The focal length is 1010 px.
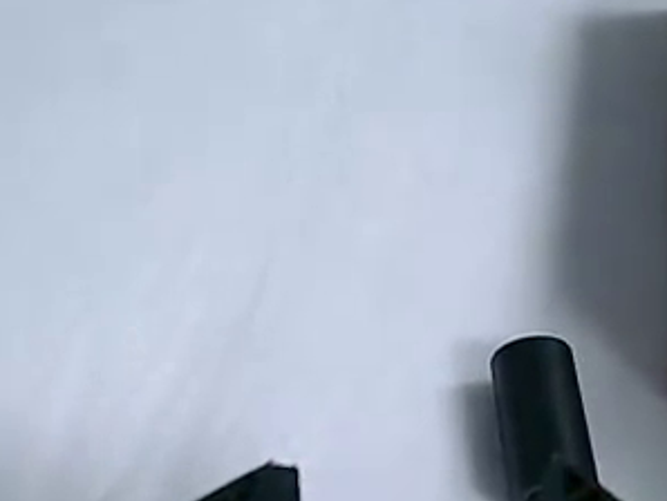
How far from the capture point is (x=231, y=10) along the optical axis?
0.306 m

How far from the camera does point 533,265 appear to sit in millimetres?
251

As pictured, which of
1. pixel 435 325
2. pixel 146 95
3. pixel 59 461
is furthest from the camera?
pixel 146 95

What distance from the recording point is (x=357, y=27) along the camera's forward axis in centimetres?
30.7

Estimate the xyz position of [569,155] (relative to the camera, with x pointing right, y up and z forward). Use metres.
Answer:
(0.065, 0.026, 0.279)

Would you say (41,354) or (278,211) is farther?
(278,211)

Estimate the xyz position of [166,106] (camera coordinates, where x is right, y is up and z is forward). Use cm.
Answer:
(-4.5, 3.9, 27.6)

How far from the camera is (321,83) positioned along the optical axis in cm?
28.8

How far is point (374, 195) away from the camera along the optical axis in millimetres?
262

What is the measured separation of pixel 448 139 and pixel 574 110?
0.133ft

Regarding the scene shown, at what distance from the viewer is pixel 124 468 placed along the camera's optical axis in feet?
0.671

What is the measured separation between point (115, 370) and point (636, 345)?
121 millimetres

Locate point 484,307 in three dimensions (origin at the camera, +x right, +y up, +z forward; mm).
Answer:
(36, -14, 241)

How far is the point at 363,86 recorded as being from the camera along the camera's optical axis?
0.289 metres

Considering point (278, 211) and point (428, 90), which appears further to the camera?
point (428, 90)

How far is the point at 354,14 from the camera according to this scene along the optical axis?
31.1cm

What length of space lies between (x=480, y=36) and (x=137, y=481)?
0.175 m

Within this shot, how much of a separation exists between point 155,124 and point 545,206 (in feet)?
0.344

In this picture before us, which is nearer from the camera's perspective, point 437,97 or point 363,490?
point 363,490

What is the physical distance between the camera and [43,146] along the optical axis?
0.262 metres

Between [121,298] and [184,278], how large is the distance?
0.015 m

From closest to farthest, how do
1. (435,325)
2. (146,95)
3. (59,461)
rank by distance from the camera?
(59,461) < (435,325) < (146,95)
